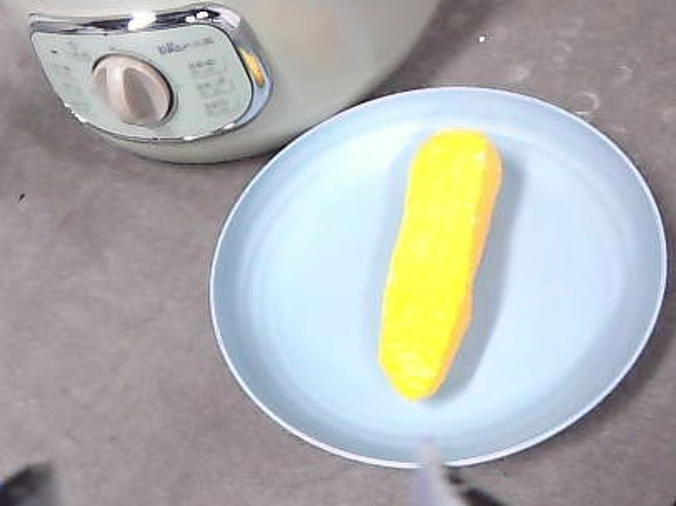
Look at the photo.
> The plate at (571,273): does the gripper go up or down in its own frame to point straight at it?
down
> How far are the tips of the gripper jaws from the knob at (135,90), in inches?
10.6 in
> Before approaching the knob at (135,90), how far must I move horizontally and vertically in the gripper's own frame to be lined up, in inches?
1.9 in left; 2.0 in up
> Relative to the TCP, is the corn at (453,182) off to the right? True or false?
true
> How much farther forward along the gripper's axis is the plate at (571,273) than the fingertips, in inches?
8.3 in
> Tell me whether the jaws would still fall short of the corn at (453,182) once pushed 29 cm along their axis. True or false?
false
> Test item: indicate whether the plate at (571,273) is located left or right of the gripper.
right
